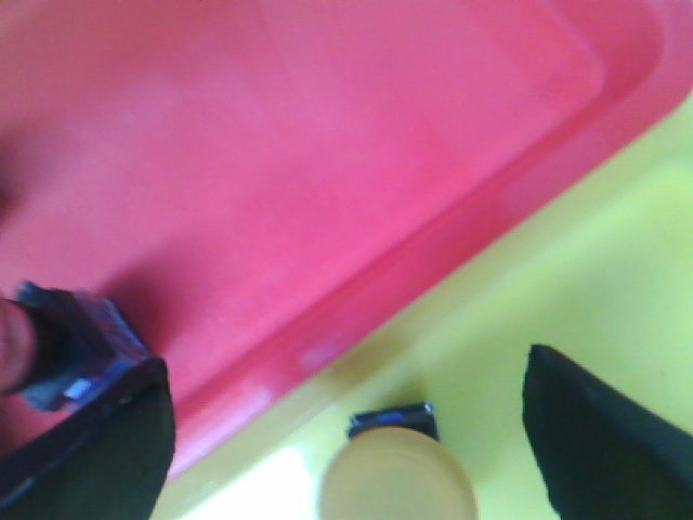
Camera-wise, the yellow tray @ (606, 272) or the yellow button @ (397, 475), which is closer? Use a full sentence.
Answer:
Comparing how far the yellow tray @ (606, 272) and the yellow button @ (397, 475) are from the camera, the nearer is the yellow button.
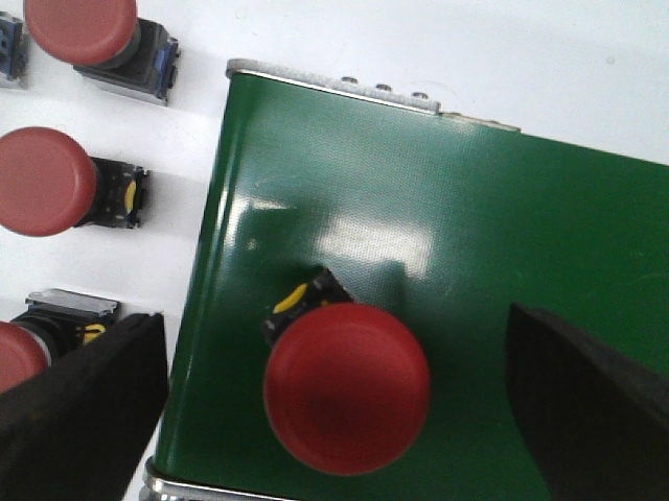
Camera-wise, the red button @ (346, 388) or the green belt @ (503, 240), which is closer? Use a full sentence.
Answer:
Comparing how far the red button @ (346, 388) and the green belt @ (503, 240) are from the camera, the nearer is the red button.
